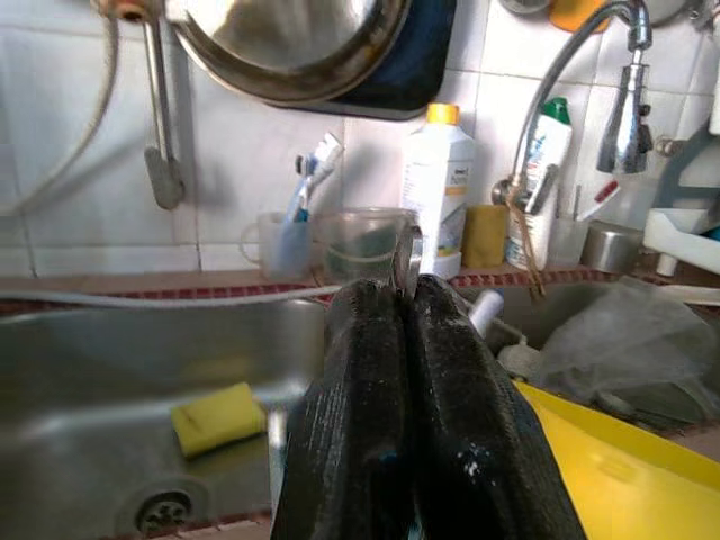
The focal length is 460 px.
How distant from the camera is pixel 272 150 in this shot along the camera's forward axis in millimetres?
583

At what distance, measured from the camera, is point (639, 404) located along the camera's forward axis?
58.7 cm

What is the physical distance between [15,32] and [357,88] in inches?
14.44

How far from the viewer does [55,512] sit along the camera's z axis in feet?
1.419

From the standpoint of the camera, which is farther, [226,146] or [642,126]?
[226,146]

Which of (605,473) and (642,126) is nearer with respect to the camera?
(605,473)

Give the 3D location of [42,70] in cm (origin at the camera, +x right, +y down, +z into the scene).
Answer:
(-34.9, -21.6, 48.5)

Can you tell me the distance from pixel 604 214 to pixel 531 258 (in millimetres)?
162

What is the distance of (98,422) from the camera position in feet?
1.700

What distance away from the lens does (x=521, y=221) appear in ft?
2.168

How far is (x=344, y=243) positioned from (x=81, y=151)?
0.306 m

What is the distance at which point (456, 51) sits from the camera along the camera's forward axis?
0.615 metres

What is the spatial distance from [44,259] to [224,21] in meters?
0.355

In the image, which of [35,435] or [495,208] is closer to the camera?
[35,435]

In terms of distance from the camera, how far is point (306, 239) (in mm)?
567

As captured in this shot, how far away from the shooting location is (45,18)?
18.68 inches

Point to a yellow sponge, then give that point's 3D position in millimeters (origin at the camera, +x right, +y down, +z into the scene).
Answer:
(217, 416), at (-171, 174, 525)

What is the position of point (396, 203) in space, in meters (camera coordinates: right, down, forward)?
(0.047, -0.095, 0.653)
